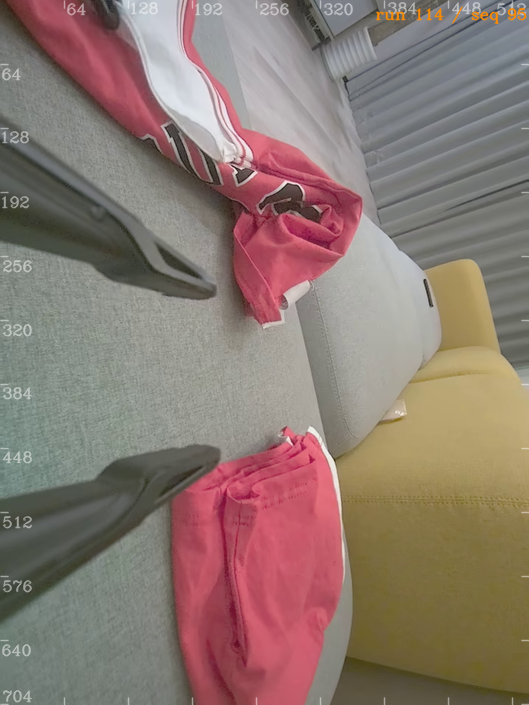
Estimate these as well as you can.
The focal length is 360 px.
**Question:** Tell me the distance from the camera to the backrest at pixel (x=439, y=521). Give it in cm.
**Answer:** Close to 50.7 cm.

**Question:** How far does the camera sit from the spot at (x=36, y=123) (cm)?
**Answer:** The camera is 17.1 cm from the spot at (x=36, y=123).

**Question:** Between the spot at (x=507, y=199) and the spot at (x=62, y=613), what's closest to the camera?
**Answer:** That would be the spot at (x=62, y=613).

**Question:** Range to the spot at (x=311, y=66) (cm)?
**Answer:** Close to 254.3 cm.

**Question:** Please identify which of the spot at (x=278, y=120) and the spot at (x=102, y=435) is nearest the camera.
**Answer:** The spot at (x=102, y=435), by the look of it.

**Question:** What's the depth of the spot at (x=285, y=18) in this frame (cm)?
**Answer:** I'd say 223.0 cm.

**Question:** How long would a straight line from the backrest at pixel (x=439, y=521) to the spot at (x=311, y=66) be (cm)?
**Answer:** Best guess: 299.3 cm.

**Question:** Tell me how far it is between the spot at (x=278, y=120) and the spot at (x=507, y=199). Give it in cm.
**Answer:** ~246.3 cm

